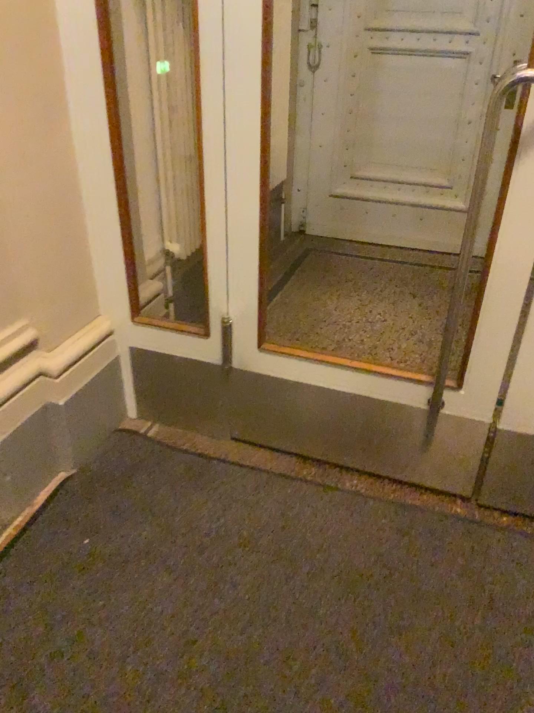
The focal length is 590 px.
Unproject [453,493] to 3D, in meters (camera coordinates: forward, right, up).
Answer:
(1.88, 0.59, -0.46)

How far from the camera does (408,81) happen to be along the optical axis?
344cm

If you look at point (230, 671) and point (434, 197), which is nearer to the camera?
point (230, 671)

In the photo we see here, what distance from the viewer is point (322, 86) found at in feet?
11.8

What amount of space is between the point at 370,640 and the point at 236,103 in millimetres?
1407

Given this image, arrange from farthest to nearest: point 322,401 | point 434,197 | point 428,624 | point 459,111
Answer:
point 434,197, point 459,111, point 322,401, point 428,624

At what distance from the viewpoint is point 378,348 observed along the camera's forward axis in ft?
9.23

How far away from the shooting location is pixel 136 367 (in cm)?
211

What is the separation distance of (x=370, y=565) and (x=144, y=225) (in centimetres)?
156

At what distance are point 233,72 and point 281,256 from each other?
7.47ft

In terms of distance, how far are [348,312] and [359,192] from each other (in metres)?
1.12

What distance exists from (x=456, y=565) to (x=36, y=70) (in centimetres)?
178

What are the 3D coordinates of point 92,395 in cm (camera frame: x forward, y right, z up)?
(201, -59, -16)

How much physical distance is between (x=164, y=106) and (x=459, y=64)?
1.90 meters

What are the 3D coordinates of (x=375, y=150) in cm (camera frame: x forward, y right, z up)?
(370, 69, 124)

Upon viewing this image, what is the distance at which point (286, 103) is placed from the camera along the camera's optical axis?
3676mm

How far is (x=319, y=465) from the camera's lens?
2002mm

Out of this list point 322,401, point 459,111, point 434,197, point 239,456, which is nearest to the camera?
point 322,401

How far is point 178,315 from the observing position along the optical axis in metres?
2.81

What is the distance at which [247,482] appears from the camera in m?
1.96

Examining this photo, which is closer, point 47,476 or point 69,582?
point 69,582

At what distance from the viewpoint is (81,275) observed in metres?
1.88

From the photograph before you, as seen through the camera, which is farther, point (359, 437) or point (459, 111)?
point (459, 111)
